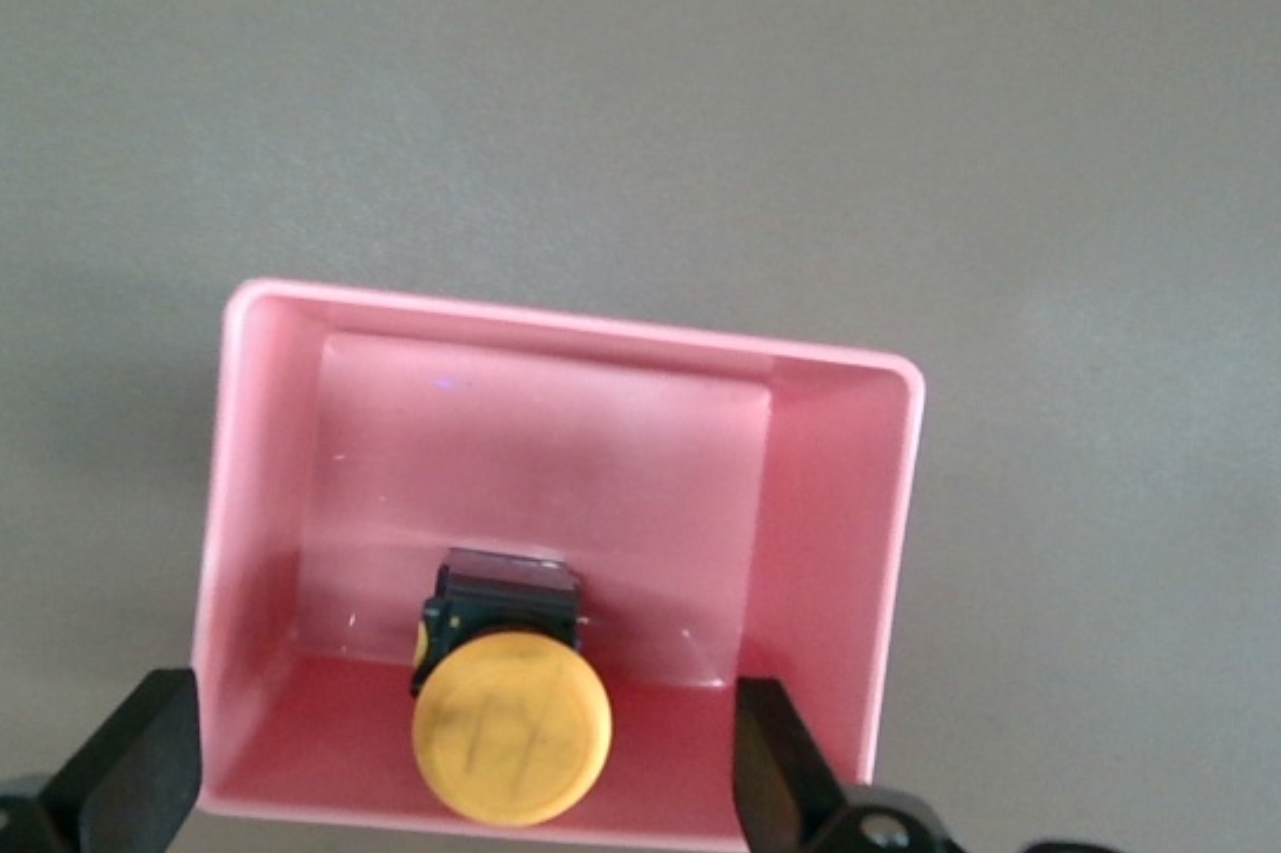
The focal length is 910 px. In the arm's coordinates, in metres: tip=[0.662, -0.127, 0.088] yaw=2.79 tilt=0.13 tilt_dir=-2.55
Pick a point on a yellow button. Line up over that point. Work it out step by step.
Yellow button: pixel (511, 715)
Going straight down, the gripper lands at: (473, 678)
Offset right in the picture: about 0.007 m
Offset up in the picture: about -0.007 m
Picture right, in the arm's axes = (cos(yaw), sin(yaw)) = (cos(2.79), sin(2.79)) = (-0.939, 0.344)
Picture up, in the arm's axes = (-sin(yaw), cos(yaw)) = (-0.344, -0.939)
Move = offset right * picture right + offset up * picture up = 0.007 * (-0.939, 0.344) + (-0.007) * (-0.344, -0.939) = (-0.004, 0.009) m
Goal = tip + move = (0.662, -0.127) + (-0.004, 0.009) = (0.658, -0.118) m
Length of the move = sqrt((-0.004)^2 + 0.009^2) = 0.010 m
Lined up already (within 0.02 m)? 0.010 < 0.02, so yes
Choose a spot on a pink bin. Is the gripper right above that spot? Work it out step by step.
Pink bin: pixel (713, 475)
Going straight down, the gripper lands at: (473, 678)
Offset right in the picture: about 0.070 m
Offset up in the picture: about 0.028 m
Picture right, in the arm's axes = (cos(yaw), sin(yaw)) = (cos(2.79), sin(2.79)) = (-0.939, 0.344)
Picture up, in the arm's axes = (-sin(yaw), cos(yaw)) = (-0.344, -0.939)
Move = offset right * picture right + offset up * picture up = 0.070 * (-0.939, 0.344) + 0.028 * (-0.344, -0.939) = (-0.075, -0.002) m
Goal = tip + move = (0.662, -0.127) + (-0.075, -0.002) = (0.587, -0.129) m
Length of the move = sqrt((-0.075)^2 + (-0.002)^2) = 0.075 m
Lined up (within 0.02 m)? 0.075 >= 0.02, so no
